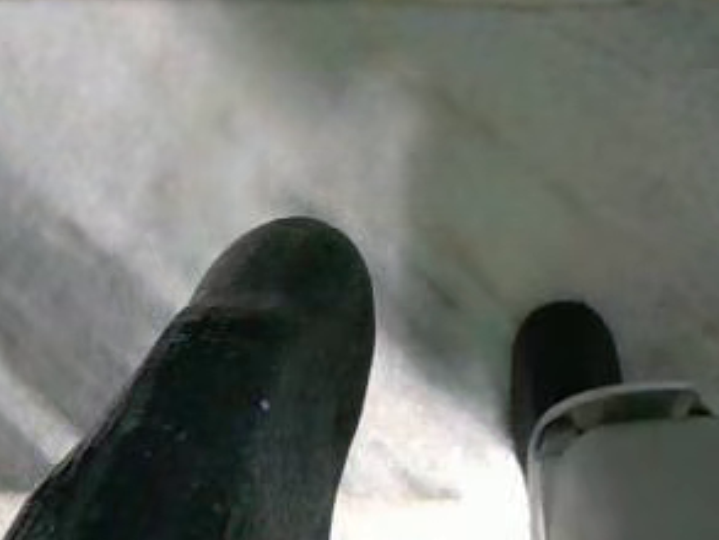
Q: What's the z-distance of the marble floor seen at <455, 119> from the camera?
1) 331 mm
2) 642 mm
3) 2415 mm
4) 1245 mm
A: 2
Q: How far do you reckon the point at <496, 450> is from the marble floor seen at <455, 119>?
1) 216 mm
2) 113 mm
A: 1
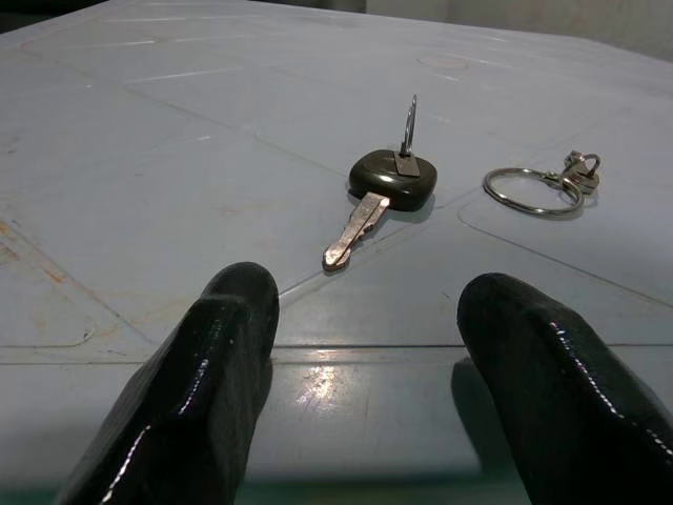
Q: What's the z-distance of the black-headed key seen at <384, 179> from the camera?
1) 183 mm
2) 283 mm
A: 1
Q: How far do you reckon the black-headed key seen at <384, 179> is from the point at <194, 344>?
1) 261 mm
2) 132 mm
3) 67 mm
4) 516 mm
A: 2
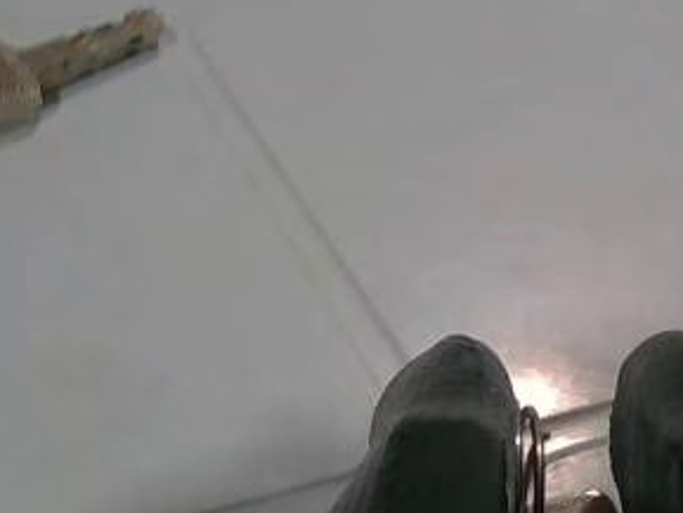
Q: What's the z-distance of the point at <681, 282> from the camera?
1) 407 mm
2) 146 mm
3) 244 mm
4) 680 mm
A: 2
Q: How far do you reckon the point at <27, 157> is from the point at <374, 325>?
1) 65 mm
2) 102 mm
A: 1
